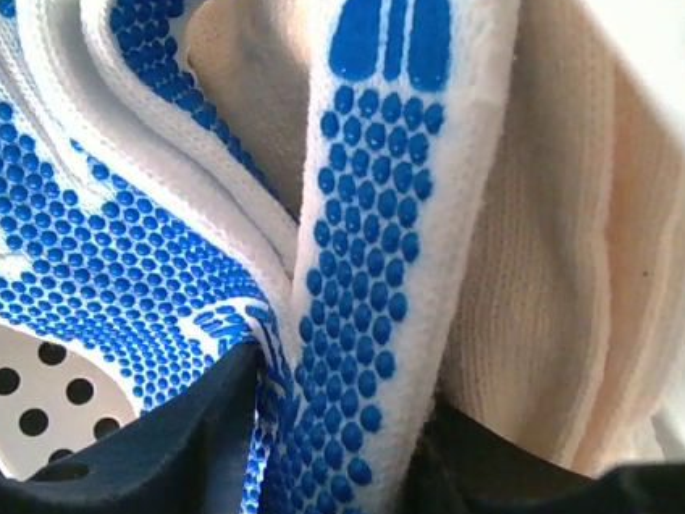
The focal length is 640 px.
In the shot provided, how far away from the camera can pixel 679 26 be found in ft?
0.294

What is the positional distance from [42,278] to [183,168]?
1.91 inches

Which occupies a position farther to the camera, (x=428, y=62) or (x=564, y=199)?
(x=564, y=199)

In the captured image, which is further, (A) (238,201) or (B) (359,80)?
(A) (238,201)

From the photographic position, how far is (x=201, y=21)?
0.121m

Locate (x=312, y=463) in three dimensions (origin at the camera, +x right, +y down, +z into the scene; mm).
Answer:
(-5, 32, 98)

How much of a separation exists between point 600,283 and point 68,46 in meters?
0.100

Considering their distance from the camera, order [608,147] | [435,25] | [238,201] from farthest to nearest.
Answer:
[238,201] → [608,147] → [435,25]

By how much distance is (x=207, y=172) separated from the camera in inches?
4.68

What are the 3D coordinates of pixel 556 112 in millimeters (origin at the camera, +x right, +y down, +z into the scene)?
(32, -22, 97)

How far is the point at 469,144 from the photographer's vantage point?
76 mm

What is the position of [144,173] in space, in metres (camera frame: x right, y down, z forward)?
(-0.036, -0.015, 0.116)

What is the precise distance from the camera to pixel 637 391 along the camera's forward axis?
118mm

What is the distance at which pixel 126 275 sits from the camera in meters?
0.140

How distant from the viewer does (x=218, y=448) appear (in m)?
0.082

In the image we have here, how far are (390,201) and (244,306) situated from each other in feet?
0.190

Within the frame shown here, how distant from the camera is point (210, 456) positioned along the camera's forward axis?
0.079 metres

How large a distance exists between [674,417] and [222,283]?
9.4 cm

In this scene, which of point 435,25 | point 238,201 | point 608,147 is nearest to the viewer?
point 435,25

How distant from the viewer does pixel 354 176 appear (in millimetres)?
85

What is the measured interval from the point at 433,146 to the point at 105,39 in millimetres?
67

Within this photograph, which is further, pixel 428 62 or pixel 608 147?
pixel 608 147
